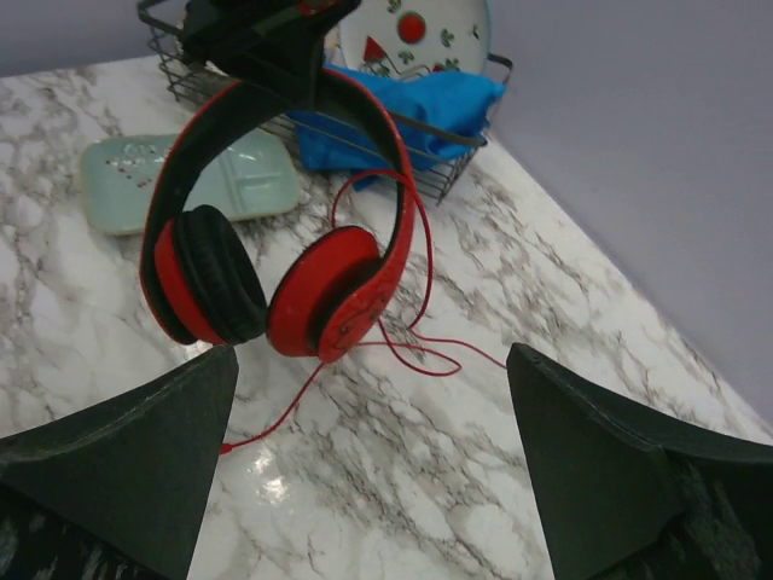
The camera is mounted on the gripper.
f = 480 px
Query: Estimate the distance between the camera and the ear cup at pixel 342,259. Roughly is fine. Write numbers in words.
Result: Twenty-four centimetres
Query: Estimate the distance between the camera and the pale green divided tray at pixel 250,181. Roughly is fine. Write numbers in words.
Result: Fifty-five centimetres
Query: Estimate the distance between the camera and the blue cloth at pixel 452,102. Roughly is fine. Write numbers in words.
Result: Fifty-two centimetres
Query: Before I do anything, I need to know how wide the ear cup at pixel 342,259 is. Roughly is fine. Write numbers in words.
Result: Three centimetres
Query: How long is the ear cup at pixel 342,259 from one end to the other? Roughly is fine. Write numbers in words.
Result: Eight centimetres
